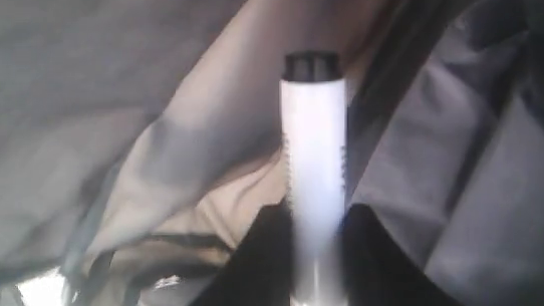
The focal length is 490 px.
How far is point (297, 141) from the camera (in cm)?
10.4
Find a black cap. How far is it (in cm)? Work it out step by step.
Pixel: (310, 66)
Opposite edges: (284, 67), (339, 67)
Size in the image = 339 - 284 = 55 px
True size ≈ 1.2 cm
Distance from the camera = focal length * true size / size in the image = 490 * 1.2 / 55 = 10.7 cm
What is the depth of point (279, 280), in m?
0.093
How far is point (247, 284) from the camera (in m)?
0.084
